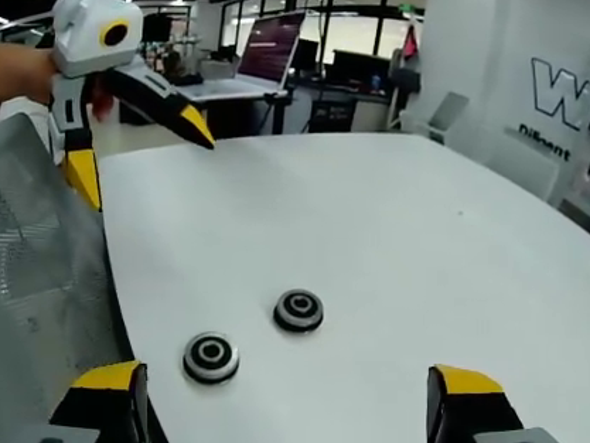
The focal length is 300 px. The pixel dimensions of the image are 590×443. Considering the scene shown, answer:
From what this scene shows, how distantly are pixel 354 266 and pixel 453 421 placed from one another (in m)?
0.284

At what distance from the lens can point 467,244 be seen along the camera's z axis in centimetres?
44.5

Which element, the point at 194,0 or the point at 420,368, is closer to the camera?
the point at 420,368

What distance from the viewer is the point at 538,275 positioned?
39.7 centimetres

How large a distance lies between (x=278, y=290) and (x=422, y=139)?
1.072 m

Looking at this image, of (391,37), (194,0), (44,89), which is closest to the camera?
(44,89)

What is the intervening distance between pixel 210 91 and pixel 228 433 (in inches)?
29.75

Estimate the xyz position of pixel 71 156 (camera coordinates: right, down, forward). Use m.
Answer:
(-0.173, -0.050, 0.181)

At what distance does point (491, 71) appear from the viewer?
5.812 feet

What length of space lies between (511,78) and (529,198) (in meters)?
1.672

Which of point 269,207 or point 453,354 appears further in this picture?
point 269,207

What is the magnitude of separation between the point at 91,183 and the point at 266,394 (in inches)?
8.23

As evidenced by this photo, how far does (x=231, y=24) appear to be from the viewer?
465.4 cm

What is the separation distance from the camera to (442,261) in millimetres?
391

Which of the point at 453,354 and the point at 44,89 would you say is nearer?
the point at 44,89

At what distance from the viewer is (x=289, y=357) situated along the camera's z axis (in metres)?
0.234

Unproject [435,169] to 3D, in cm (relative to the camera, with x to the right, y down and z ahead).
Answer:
(40.1, -14.9, 78.2)

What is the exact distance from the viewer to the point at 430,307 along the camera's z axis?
30.8 centimetres

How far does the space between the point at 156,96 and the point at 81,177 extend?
0.098 m

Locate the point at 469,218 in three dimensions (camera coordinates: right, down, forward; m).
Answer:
(0.353, -0.005, 0.535)

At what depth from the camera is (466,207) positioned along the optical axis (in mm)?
581

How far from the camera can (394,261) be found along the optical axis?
0.375 m

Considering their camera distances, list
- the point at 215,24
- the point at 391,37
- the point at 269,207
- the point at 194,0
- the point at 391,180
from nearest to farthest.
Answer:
the point at 269,207 < the point at 391,180 < the point at 391,37 < the point at 194,0 < the point at 215,24
